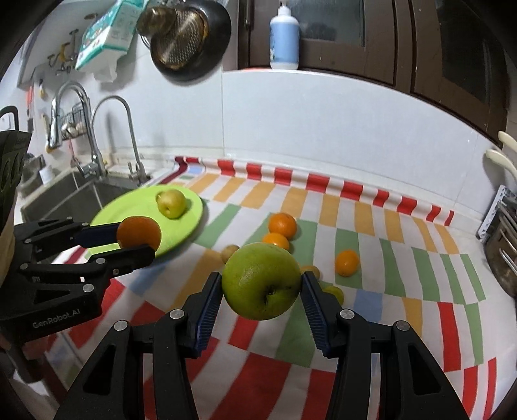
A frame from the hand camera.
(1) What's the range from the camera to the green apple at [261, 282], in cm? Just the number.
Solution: 10.0
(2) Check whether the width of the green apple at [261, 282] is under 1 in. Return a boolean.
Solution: False
